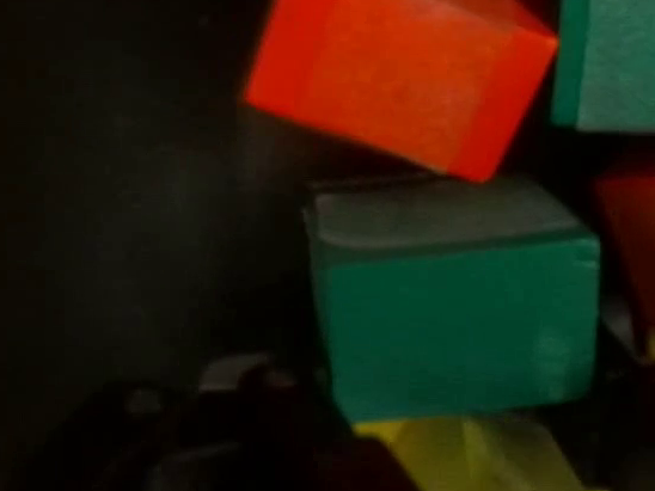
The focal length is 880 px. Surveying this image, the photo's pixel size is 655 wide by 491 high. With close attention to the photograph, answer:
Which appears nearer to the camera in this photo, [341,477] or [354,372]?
[341,477]

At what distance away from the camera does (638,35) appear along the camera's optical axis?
0.390ft

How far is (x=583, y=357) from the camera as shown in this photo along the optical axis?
137 millimetres

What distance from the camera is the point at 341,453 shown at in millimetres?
100

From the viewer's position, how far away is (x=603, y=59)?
0.394ft

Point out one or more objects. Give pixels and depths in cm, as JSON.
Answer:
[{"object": "black bowl", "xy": [47, 128], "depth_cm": 14.6}]

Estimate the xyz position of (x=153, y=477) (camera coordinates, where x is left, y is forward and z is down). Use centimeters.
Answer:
(2.2, 10.8, 2.9)

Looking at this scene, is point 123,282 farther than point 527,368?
Yes

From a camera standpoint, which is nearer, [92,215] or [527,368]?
[527,368]

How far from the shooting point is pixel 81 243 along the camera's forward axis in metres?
0.159

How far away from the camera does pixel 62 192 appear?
0.153m

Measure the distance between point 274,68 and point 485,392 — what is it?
5.9 centimetres

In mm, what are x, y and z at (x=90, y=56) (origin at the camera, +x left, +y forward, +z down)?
(40, 147, -32)

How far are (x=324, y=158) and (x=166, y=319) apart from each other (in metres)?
0.045

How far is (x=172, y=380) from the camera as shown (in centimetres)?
17.4

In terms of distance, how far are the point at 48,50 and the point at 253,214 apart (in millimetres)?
53

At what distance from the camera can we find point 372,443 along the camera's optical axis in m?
0.102

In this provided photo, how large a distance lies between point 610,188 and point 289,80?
6.0 centimetres
